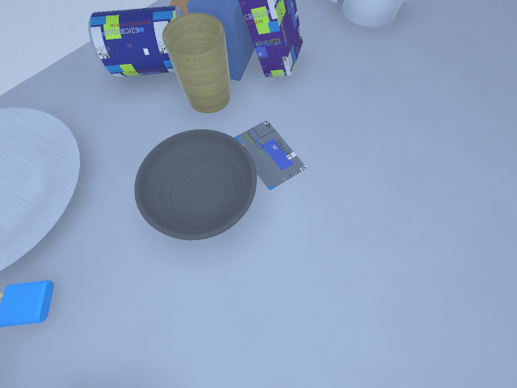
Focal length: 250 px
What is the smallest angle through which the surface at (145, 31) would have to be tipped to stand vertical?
Around 53°

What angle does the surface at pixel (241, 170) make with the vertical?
Around 44°

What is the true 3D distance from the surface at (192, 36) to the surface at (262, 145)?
Around 15.3 cm

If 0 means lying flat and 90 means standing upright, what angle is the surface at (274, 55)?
Around 90°

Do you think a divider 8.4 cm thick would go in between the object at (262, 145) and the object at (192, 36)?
No

